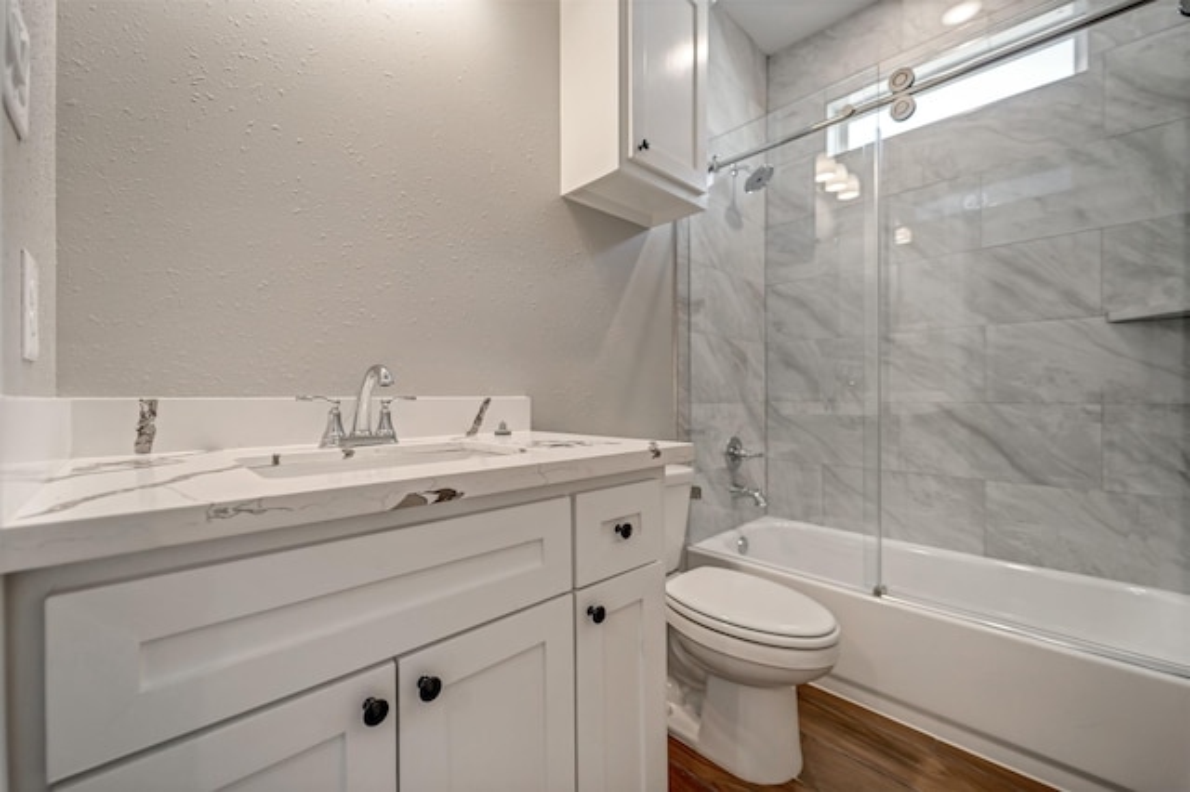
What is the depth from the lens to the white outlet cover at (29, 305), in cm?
59.5
